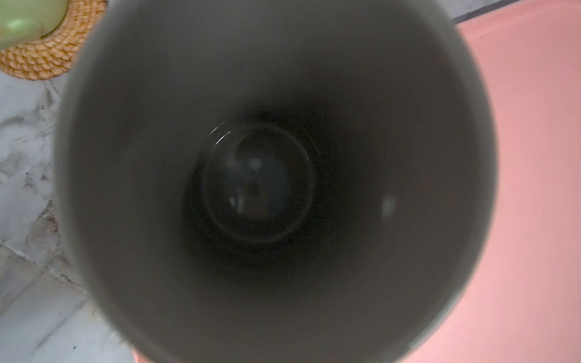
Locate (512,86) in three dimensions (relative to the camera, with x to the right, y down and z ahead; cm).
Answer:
(15.2, -6.2, 21.4)

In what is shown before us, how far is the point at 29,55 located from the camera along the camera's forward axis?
17.8cm

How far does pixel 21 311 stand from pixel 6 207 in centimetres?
7.5

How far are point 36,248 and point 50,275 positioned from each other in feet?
0.071

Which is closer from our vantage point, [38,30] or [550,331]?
[38,30]

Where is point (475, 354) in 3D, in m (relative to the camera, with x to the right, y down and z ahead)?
(0.122, 0.109, 0.198)

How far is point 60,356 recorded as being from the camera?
0.170 m

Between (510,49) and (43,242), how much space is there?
1.193ft

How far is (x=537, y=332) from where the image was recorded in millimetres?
203

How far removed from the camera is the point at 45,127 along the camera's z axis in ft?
0.590

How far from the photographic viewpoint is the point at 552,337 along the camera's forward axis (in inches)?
8.03

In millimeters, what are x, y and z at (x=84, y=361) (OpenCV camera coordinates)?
(-152, 124, 172)

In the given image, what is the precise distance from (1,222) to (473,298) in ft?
1.139

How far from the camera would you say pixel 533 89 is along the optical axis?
216 mm

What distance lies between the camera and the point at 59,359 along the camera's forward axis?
170mm

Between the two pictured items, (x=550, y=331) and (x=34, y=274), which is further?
(x=550, y=331)

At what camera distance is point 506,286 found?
203 mm

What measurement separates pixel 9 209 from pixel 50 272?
5.7cm

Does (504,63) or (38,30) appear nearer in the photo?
(38,30)

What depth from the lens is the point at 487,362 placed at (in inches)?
7.81

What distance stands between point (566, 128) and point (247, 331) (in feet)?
0.849
